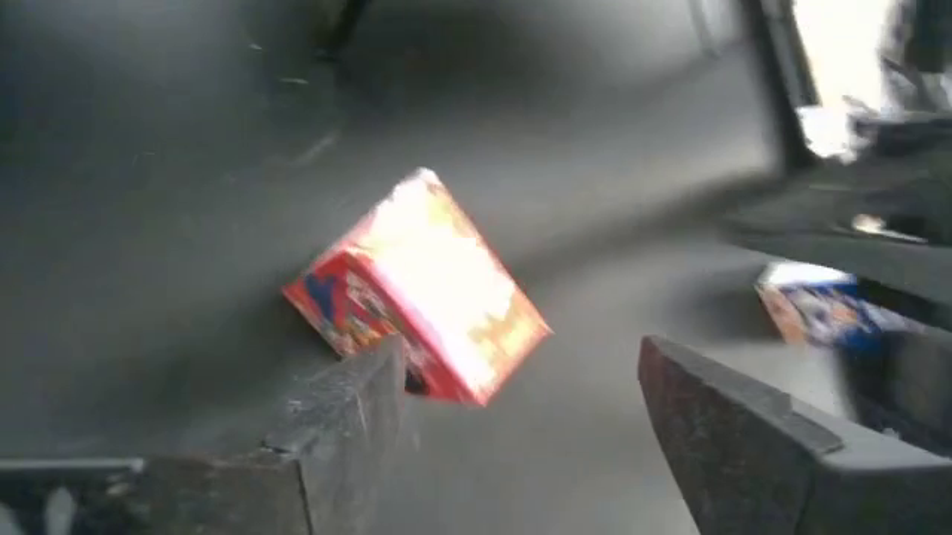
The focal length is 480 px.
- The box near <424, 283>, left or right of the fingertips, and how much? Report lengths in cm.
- 2.8 centimetres to the left or so.
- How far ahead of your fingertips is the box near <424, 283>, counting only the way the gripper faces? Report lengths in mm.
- 50 millimetres.
